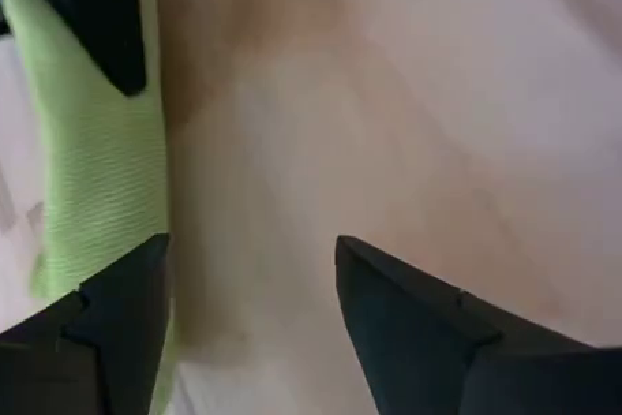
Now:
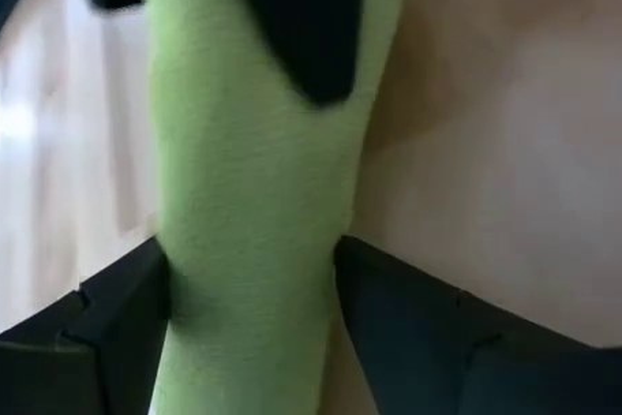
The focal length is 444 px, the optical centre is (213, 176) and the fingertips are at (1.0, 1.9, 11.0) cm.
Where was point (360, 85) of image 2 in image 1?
[150, 81]
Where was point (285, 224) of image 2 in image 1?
[133, 180]
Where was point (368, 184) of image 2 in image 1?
[172, 152]
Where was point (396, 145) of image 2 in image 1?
[181, 124]
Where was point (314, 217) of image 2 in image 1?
[148, 173]
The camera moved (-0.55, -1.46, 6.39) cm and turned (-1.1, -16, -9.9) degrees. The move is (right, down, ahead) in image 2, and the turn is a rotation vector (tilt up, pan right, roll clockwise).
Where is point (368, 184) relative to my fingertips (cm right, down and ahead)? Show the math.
Same point in image 1: (172, 152)
Lens distortion: small
Corrected for the turn = (172, 152) rotated by (1.1, 16, 9.9) degrees = (302, 147)
Parallax in x = 302 - 368 = -66 px
Pixels from centre = 302 - 213 = 89 px
Depth = (focal length * move right - pixels from centre * move ahead) / parallax = (444 * (-0.55) - 89 * 6.39) / (-66) = (-244.2 - 568.71) / (-66) = -812.91 / (-66) = 12.3 cm
Right of the camera = (x - centre x) * depth / focal length = (368 - 213) * 12.3 / 444 = 4.3 cm
Down from the camera = (y - centre y) * depth / focal length = (184 - 176) * 12.3 / 444 = 0.2 cm
Offset = (right, down, depth) - fingertips = (4.3, 0.2, 12.3) - (1.0, 1.9, 11.0) = (3.3, -1.7, 1.3) cm
If I closed now, would that point be between the fingertips? no
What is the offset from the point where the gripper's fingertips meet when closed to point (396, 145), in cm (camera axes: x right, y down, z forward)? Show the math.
Same point in image 1: (181, 124)
Lens distortion: small
Corrected for the turn = (181, 124) rotated by (1.1, 16, 9.9) degrees = (316, 120)
Parallax in x = 316 - 396 = -80 px
Pixels from centre = 316 - 213 = 103 px
Depth = (focal length * move right - pixels from centre * move ahead) / parallax = (444 * (-0.55) - 103 * 6.39) / (-80) = (-244.2 - 658.17) / (-80) = -902.37 / (-80) = 11.3 cm
Right of the camera = (x - centre x) * depth / focal length = (396 - 213) * 11.3 / 444 = 4.7 cm
Down from the camera = (y - centre y) * depth / focal length = (145 - 176) * 11.3 / 444 = -0.8 cm
Offset = (right, down, depth) - fingertips = (4.7, -0.8, 11.3) - (1.0, 1.9, 11.0) = (3.7, -2.7, 0.3) cm
If I closed now, would that point be between the fingertips? no
